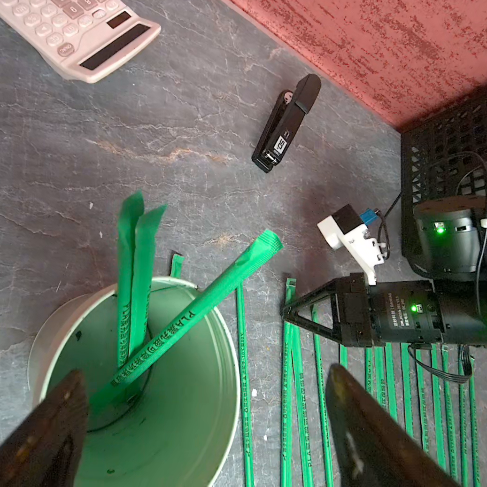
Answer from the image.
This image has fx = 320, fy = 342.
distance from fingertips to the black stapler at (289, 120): 0.39 m
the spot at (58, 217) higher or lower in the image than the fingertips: higher
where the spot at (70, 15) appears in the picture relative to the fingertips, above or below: above
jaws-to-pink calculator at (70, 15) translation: 0.14 m left, 0.10 m up and 0.32 m forward
